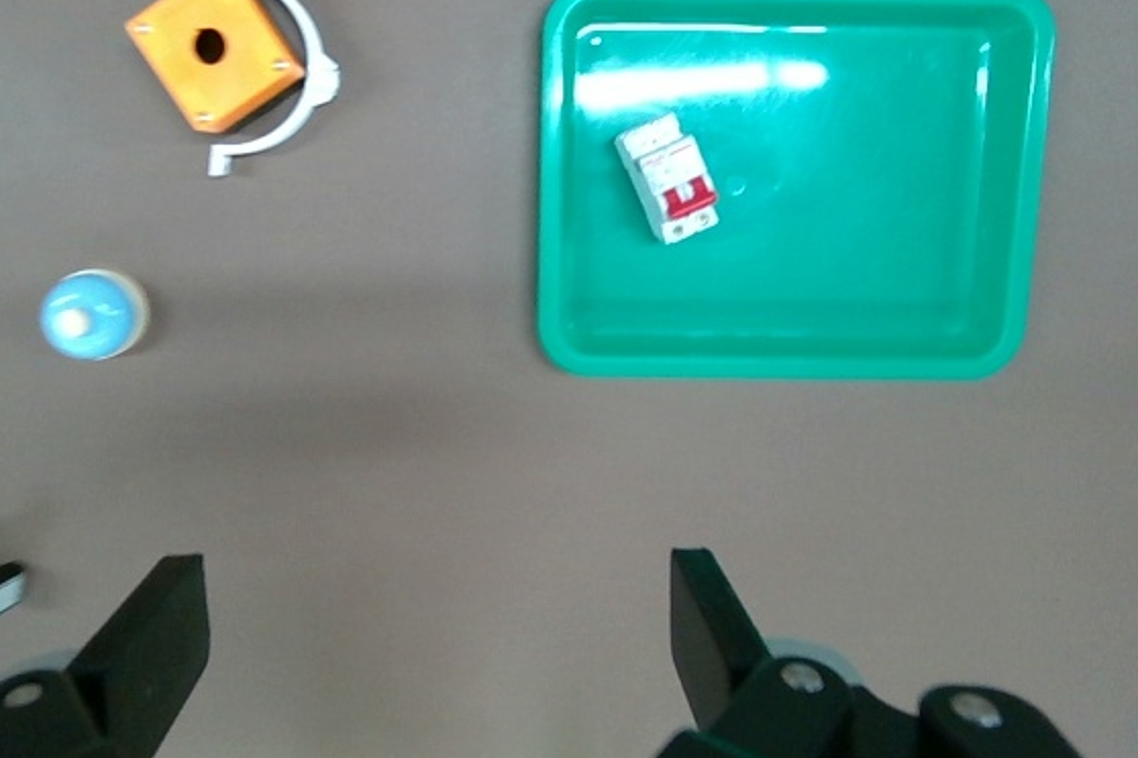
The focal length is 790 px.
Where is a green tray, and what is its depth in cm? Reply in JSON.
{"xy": [863, 113], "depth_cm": 53.5}
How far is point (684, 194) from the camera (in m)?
0.480
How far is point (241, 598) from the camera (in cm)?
58.8
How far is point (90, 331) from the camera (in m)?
0.521
